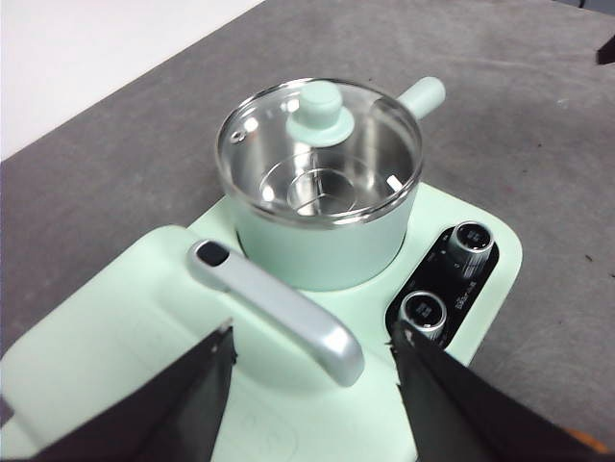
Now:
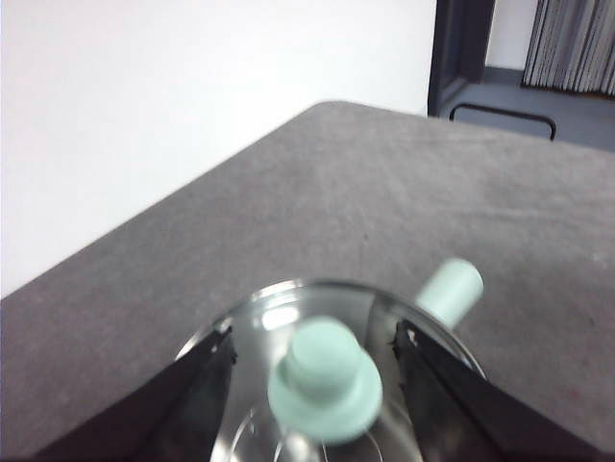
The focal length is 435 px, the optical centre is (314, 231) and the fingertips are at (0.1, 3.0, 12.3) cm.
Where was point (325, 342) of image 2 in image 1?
[322, 92]
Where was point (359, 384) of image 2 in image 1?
[340, 120]
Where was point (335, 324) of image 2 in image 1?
[331, 84]
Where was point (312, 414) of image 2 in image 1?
[311, 132]
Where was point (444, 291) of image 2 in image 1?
[416, 94]
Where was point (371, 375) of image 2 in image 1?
[348, 118]
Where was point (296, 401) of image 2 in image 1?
[302, 127]
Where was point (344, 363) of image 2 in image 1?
[332, 102]
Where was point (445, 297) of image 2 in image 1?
[416, 99]
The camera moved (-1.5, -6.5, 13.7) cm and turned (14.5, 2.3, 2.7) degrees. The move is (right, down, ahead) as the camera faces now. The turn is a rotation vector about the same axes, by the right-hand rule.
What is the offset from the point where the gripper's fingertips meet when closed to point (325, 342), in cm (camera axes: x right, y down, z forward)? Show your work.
Match in image 1: (322, 92)
Lens distortion: small
Without the rotation = (322, 92) rotated by (-14.5, -2.3, -2.7) degrees = (301, 207)
Parallax in y = 207 - 342 = -135 px
Pixels from centre = 207 - 231 = -24 px
Depth = (focal length * move down - pixels from centre * move ahead) / parallax = (435 * (-6.5) - (-24) * 13.7) / (-135) = (-2827.5 - (-328.8)) / (-135) = -2498.7 / (-135) = 18.5 cm
Right of the camera = (x - centre x) * depth / focal length = (325 - 314) * 18.5 / 435 = 0.5 cm
Down from the camera = (y - centre y) * depth / focal length = (342 - 231) * 18.5 / 435 = 4.7 cm
From the fingertips = (right, down, depth) - fingertips = (0.5, 4.7, 18.5) - (0.1, 3.0, 12.3) = (0.4, 1.7, 6.2) cm
Between the fingers? no
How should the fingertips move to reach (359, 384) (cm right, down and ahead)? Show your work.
Match in image 1: (340, 120)
Lens distortion: small
Without the rotation = (340, 120) rotated by (-14.5, -2.3, -2.7) degrees = (319, 232)
Parallax in y = 232 - 384 = -152 px
Pixels from centre = 232 - 231 = 1 px
Depth = (focal length * move down - pixels from centre * move ahead) / parallax = (435 * (-6.5) - 1 * 13.7) / (-152) = (-2827.5 - 13.7) / (-152) = -2841.2 / (-152) = 18.7 cm
Right of the camera = (x - centre x) * depth / focal length = (359 - 314) * 18.7 / 435 = 1.9 cm
Down from the camera = (y - centre y) * depth / focal length = (384 - 231) * 18.7 / 435 = 6.6 cm
From the fingertips = (right, down, depth) - fingertips = (1.9, 6.6, 18.7) - (0.1, 3.0, 12.3) = (1.8, 3.6, 6.4) cm
Between the fingers? no
